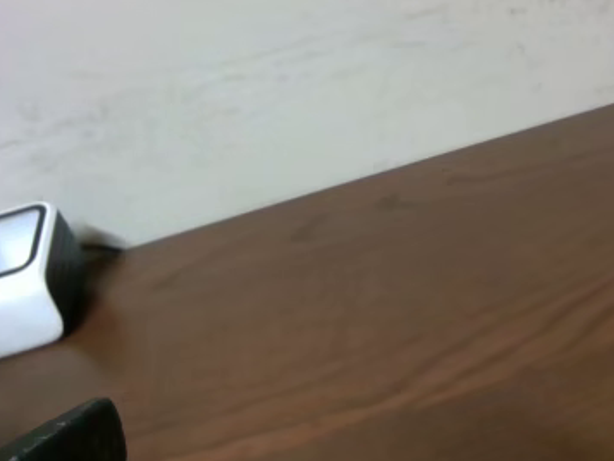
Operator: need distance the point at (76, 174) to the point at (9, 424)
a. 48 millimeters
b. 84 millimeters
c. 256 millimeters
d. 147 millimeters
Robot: c
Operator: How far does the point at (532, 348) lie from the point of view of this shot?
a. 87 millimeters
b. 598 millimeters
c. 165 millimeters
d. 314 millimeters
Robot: d
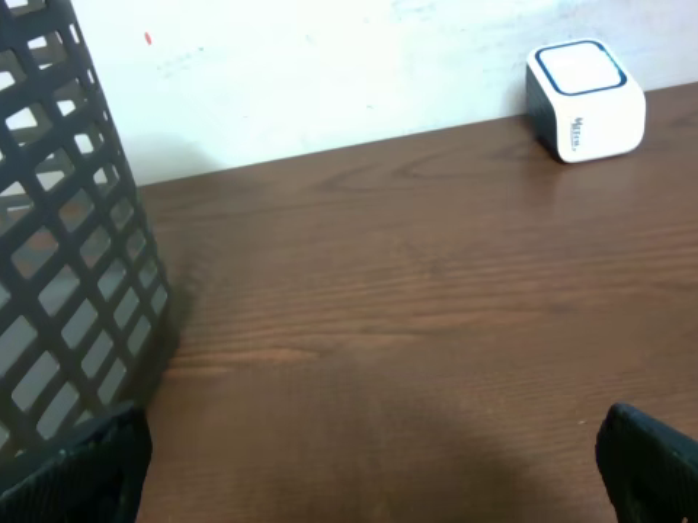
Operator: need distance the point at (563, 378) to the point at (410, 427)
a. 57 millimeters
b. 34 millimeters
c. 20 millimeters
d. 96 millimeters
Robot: d
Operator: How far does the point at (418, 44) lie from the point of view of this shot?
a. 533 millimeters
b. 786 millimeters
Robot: a
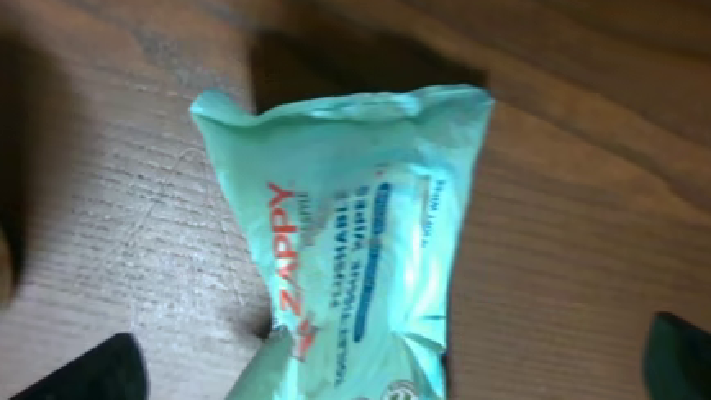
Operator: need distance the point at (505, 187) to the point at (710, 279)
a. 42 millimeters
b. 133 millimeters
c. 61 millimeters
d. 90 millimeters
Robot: d
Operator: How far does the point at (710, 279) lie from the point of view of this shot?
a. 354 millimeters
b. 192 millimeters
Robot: b
